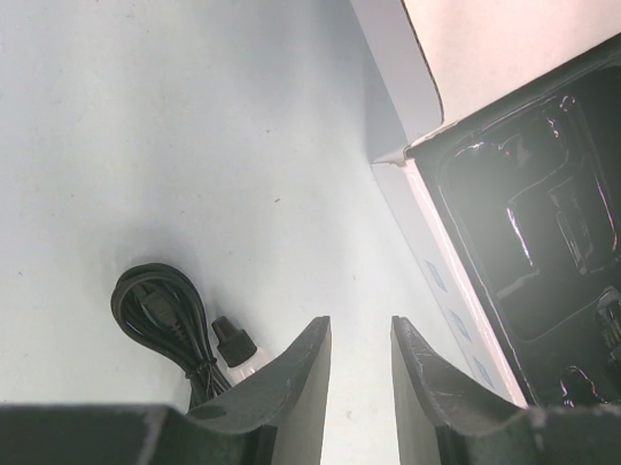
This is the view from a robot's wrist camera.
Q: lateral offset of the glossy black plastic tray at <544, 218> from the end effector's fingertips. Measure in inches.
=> 3.5 inches right
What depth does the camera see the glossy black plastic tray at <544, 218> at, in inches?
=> 8.4 inches
